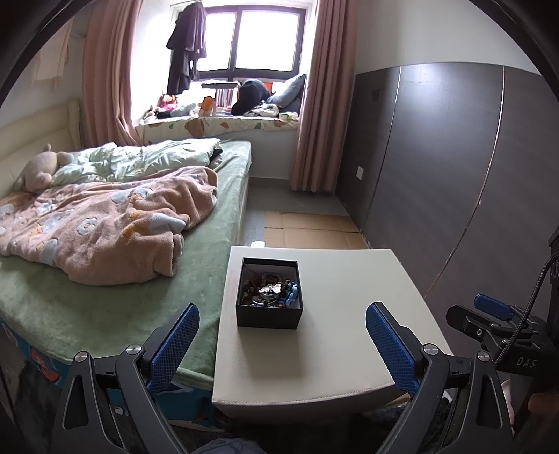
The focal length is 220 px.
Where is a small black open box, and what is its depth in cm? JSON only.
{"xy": [269, 316], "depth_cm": 32.3}
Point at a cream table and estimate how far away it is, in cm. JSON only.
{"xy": [335, 335], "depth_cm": 34.3}
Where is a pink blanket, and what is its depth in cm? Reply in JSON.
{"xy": [104, 224], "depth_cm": 39.0}
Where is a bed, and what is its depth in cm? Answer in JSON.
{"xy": [116, 311], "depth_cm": 31.0}
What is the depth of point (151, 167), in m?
0.799
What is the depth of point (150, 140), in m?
1.551
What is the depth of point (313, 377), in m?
0.274
